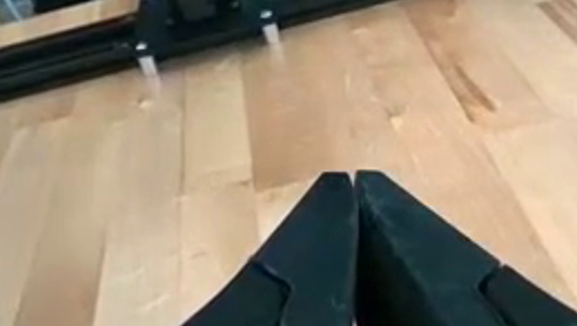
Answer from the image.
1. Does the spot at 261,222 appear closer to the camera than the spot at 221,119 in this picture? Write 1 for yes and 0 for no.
1
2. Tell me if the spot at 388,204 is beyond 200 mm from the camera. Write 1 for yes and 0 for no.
0
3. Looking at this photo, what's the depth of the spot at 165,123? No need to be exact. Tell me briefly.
Close to 537 mm.
